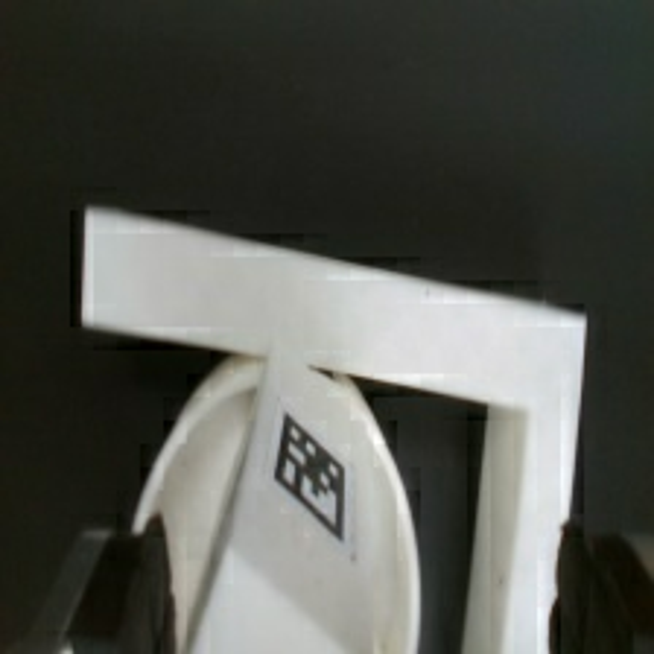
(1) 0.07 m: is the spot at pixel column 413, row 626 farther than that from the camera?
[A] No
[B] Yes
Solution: B
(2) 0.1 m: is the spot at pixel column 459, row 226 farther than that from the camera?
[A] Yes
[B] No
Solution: A
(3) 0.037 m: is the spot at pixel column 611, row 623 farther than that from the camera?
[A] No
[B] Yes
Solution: B
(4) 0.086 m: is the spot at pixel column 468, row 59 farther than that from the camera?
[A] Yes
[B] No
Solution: A
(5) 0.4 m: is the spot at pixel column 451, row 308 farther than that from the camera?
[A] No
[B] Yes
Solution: A
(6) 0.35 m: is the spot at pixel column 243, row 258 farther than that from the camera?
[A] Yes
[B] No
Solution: B
